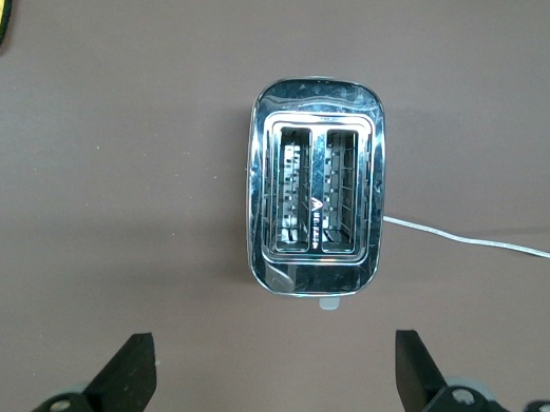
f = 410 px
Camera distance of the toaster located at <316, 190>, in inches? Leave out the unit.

17.8

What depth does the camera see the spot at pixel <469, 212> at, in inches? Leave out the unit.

25.1

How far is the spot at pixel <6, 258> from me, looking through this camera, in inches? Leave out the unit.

25.6

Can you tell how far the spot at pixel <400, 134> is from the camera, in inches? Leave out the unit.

24.6

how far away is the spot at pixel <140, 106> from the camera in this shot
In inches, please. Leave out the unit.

24.5

